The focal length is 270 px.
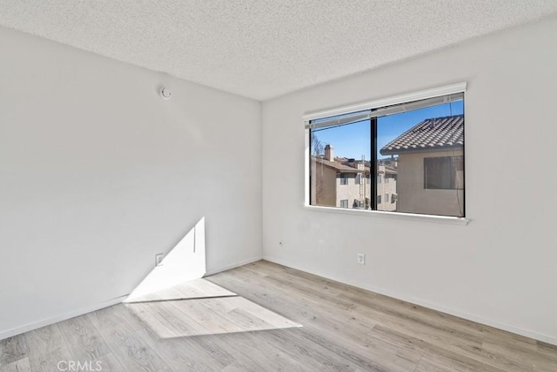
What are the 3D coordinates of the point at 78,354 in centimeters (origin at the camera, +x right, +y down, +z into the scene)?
(-143, 120, 195)

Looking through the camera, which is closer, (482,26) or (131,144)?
(482,26)

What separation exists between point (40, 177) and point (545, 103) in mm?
4012

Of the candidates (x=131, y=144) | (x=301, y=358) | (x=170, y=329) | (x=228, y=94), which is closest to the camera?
(x=301, y=358)

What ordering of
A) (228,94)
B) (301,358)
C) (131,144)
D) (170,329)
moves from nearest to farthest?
(301,358)
(170,329)
(131,144)
(228,94)

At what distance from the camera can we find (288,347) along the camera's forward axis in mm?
2055

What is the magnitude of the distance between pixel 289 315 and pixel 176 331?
965 mm

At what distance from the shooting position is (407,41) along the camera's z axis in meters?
2.36

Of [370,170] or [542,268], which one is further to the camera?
[370,170]

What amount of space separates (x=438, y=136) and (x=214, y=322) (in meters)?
2.69

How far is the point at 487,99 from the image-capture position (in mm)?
2286

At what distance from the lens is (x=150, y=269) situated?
2.97 metres

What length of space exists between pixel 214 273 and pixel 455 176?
295 cm

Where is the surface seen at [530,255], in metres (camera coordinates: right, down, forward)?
(1.94, 0.54, 2.12)

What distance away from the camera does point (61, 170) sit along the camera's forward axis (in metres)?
2.37

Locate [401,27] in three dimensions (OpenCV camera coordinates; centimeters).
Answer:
(96, -123, 214)

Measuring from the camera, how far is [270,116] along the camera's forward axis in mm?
4043

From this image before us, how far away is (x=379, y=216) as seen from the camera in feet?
9.67

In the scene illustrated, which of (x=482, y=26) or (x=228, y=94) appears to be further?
(x=228, y=94)

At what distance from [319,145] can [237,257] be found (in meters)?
1.93

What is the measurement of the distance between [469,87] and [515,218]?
3.75 feet

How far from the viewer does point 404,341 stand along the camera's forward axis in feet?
6.92

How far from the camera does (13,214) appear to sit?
84.6 inches
